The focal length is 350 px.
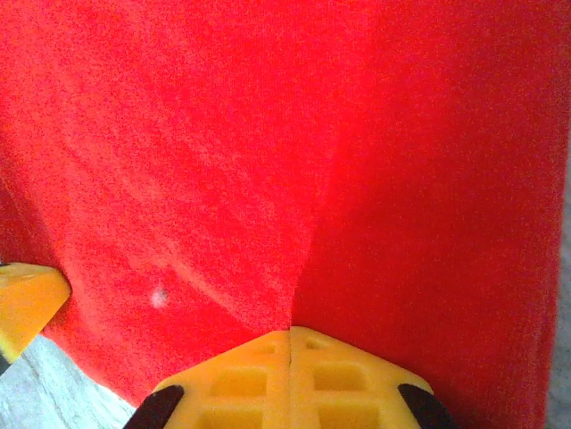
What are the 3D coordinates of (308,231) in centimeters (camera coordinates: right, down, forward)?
(0.6, 0.4, 9.0)

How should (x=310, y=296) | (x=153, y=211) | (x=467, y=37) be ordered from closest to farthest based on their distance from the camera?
(x=467, y=37) < (x=310, y=296) < (x=153, y=211)

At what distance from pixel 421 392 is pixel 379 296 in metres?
0.024

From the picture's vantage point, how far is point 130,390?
160 mm

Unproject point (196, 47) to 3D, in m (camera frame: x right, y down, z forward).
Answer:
(-0.025, -0.047, 0.098)

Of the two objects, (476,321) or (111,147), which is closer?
(476,321)

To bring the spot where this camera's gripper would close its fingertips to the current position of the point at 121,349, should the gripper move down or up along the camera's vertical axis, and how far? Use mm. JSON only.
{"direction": "down", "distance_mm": 24}

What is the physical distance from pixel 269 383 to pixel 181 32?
0.095m

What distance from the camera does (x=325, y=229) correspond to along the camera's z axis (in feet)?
0.285

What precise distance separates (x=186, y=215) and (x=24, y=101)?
0.113m

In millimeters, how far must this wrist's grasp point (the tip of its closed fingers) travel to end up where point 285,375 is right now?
27

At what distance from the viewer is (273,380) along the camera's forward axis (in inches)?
2.62

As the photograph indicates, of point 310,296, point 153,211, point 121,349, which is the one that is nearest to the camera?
point 310,296

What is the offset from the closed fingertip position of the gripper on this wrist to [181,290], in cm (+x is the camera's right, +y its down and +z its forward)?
(-3.9, -0.8, 3.1)

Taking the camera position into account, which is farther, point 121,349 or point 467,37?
point 121,349

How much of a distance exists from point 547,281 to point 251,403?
57mm

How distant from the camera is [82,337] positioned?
0.579ft

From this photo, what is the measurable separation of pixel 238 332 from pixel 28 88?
5.71 inches

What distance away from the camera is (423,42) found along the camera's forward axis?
6.6 centimetres

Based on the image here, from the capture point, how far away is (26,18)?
145 millimetres

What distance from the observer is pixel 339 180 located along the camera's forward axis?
8.3cm

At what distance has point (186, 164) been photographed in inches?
4.30

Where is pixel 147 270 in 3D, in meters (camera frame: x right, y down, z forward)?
(-0.054, 0.021, 0.134)

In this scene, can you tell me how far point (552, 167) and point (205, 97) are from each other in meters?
0.084

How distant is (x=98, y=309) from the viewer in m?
0.158

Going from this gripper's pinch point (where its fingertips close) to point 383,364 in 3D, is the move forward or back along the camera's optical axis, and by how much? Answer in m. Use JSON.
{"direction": "back", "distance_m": 0.023}

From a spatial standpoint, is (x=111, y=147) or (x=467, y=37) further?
(x=111, y=147)
